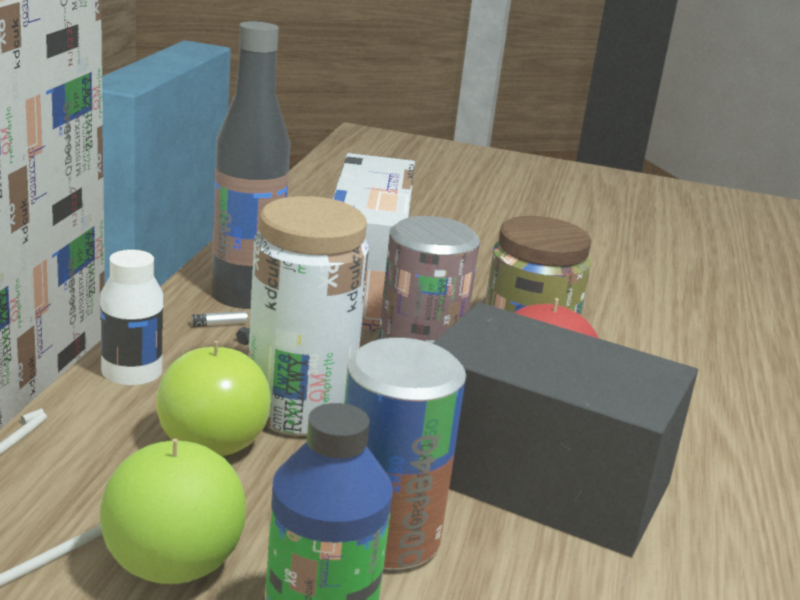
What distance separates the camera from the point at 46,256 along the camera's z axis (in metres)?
1.46

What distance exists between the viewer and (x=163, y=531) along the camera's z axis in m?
0.56

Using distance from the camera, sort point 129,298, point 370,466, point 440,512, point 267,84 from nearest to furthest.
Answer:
point 370,466 → point 440,512 → point 129,298 → point 267,84

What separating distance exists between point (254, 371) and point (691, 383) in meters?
0.28

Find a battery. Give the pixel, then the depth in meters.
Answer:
[218,319], 0.873 meters

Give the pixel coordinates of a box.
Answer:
(565,425)

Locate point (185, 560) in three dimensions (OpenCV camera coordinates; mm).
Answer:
(-112, 136, 566)

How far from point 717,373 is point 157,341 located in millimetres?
454

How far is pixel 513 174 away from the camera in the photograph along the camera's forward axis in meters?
1.32

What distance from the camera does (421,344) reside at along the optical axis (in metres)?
0.62

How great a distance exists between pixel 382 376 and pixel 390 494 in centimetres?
7.0

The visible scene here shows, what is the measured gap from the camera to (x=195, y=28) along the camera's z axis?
364.8 cm

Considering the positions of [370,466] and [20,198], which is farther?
[20,198]

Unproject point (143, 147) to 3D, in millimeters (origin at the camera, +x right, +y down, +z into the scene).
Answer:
(-441, -262, 1857)

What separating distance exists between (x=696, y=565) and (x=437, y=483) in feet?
0.59

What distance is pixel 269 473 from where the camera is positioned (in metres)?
0.70

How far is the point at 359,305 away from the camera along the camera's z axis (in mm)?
722

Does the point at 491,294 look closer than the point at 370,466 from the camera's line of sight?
No

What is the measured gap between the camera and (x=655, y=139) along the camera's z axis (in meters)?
4.34
